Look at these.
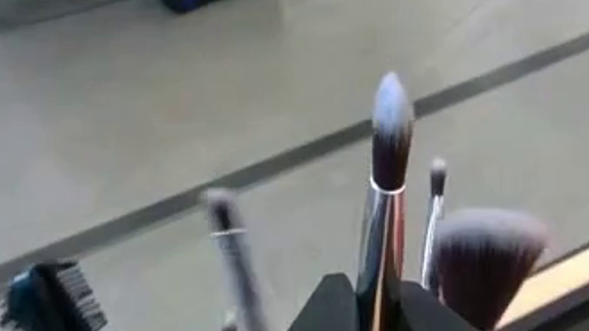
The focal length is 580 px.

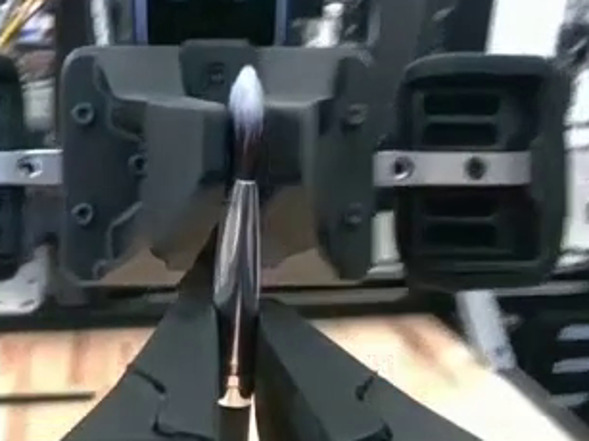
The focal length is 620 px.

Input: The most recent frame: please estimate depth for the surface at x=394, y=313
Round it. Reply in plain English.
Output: The range from the camera to the surface at x=394, y=313 is 0.7 metres.
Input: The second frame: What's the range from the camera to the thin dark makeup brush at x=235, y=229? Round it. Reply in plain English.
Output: As far as I can tell, the thin dark makeup brush at x=235, y=229 is 0.1 metres from the camera.
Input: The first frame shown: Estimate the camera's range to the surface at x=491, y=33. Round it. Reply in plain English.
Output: As far as I can tell, the surface at x=491, y=33 is 1.9 metres from the camera.
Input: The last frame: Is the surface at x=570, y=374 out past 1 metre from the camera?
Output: nope
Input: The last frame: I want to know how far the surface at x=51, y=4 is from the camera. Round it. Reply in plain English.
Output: From where the picture was taken, the surface at x=51, y=4 is about 0.4 metres away.
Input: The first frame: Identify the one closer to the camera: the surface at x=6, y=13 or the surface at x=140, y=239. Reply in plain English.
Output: Of the surface at x=6, y=13 and the surface at x=140, y=239, nearest the camera position is the surface at x=140, y=239.
